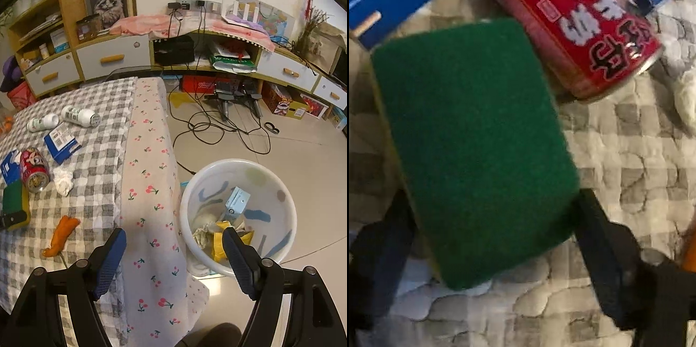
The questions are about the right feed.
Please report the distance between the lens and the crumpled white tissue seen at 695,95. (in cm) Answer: Roughly 15 cm.
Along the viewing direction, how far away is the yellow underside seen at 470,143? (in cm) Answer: Roughly 10 cm.
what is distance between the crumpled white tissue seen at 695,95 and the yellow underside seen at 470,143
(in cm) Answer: Roughly 12 cm.
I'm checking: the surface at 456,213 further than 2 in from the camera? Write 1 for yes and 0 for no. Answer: 1
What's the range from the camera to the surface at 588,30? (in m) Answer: Roughly 0.11 m.
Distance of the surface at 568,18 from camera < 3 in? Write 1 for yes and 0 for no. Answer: 0
